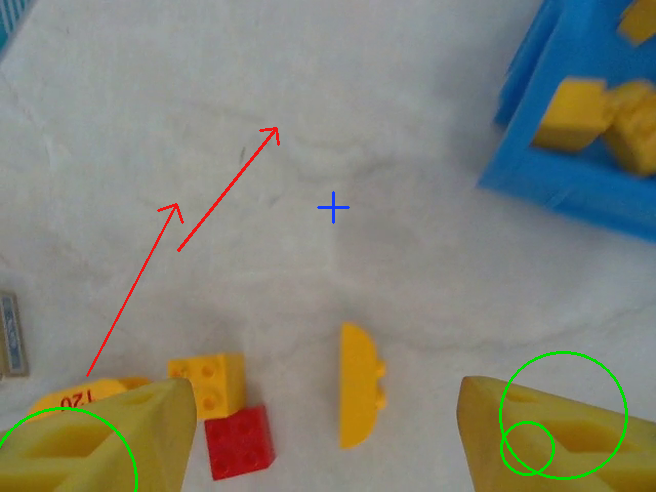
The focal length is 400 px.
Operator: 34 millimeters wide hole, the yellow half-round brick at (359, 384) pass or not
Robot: Yes
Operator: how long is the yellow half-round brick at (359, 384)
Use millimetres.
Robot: ~56 millimeters
